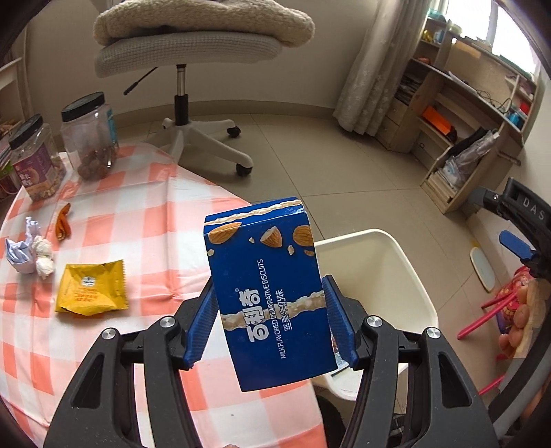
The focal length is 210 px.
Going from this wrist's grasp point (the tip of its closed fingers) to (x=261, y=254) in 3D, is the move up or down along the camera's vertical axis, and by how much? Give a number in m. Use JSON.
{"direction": "up", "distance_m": 0.022}

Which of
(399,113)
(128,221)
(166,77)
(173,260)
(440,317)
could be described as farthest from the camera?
(399,113)

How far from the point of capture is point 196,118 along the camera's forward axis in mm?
1047

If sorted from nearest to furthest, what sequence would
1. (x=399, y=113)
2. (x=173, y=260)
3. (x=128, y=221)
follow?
(x=173, y=260) < (x=128, y=221) < (x=399, y=113)

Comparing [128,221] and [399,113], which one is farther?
[399,113]

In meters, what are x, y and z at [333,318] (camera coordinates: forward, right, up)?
(0.091, 0.030, -0.043)

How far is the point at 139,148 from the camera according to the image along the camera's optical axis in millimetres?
385

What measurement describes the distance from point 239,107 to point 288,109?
31.8 cm

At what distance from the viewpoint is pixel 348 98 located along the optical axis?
1.051 m

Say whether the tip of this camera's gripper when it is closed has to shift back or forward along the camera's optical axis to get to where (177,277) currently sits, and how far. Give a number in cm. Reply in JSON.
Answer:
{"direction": "forward", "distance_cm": 10.2}

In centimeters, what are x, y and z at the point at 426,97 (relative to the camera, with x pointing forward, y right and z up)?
(92.7, 103.5, 87.2)

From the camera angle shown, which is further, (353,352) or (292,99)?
(292,99)

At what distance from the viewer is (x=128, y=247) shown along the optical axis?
0.797 ft

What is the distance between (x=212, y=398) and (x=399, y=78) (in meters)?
1.574

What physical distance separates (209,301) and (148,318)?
15.7 centimetres

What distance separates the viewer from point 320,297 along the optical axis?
0.100 meters

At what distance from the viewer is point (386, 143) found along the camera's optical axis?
1.244 meters

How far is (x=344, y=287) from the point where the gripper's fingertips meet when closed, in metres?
0.365

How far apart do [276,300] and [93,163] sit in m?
0.423

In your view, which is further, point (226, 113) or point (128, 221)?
point (226, 113)

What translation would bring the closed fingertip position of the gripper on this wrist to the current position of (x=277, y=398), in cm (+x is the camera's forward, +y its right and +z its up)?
(3.8, 0.7, -14.2)

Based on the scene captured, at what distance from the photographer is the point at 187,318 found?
3.14 inches

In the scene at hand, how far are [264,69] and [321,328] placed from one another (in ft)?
4.265

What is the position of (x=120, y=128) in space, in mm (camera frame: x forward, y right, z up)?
(904, -880, 582)

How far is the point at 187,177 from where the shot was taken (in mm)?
344

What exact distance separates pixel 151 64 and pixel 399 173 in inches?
50.65

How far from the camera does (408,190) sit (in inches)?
38.55
